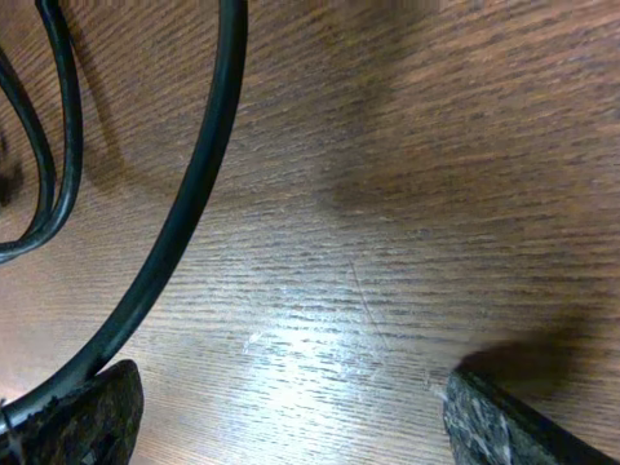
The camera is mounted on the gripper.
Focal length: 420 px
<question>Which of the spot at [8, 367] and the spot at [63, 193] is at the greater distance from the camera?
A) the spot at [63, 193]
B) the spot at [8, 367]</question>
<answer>B</answer>
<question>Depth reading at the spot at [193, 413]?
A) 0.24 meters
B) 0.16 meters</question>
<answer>B</answer>
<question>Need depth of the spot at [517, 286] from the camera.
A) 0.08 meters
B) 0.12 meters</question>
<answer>A</answer>
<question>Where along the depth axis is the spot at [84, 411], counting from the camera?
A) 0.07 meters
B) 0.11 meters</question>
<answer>A</answer>
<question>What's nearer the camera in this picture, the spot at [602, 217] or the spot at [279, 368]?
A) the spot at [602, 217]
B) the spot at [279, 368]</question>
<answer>A</answer>
